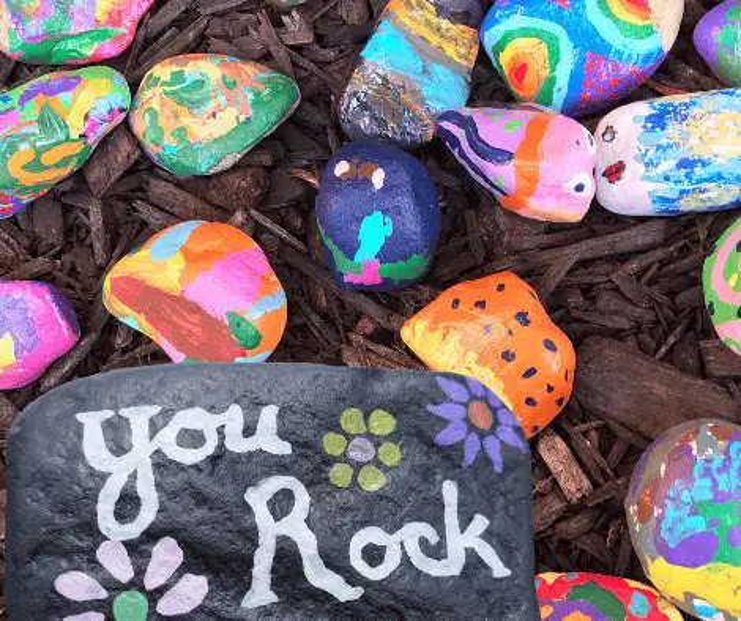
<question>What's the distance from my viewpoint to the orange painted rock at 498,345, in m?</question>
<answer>Depth: 0.550 meters.</answer>
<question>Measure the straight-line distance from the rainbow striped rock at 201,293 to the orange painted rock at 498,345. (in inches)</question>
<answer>4.9 inches or so.</answer>
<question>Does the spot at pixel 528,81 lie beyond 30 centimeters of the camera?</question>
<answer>Yes.</answer>
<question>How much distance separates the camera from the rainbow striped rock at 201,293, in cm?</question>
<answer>Approximately 56.1 centimeters.</answer>
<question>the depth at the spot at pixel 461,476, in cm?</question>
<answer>Somewhere near 47.0 centimeters.</answer>
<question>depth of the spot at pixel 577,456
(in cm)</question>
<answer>Close to 58.3 centimeters.</answer>
